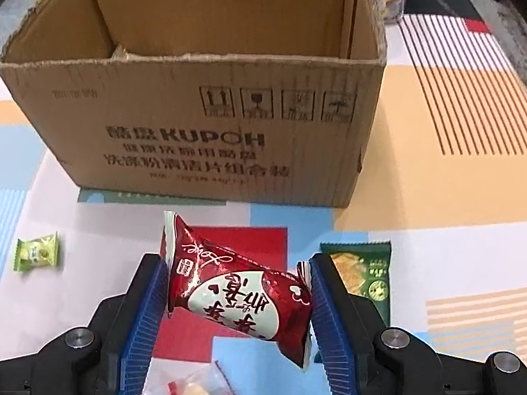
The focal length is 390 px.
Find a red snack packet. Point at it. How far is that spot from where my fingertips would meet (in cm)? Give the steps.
Where the fingertips would meet: pixel (239, 265), depth ≈ 12.9 cm
Red snack packet: pixel (237, 293), depth ≈ 10.8 cm
Forward = object depth − fingertip depth = 10.8 − 12.9 = -2.1 cm
Right of the fingertips ≈ -0.1 cm
Down from the fingertips ≈ 0.2 cm
Straight-line distance = √(forward² + right² + down²) = √((-2.1)² + (-0.1)² + 0.2²) = 2.1 cm
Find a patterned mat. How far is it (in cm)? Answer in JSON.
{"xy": [473, 165], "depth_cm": 30.7}
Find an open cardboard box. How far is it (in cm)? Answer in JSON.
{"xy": [205, 114], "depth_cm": 22.1}
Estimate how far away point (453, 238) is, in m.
0.271
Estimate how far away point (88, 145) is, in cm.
26.9
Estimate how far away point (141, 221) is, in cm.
31.1
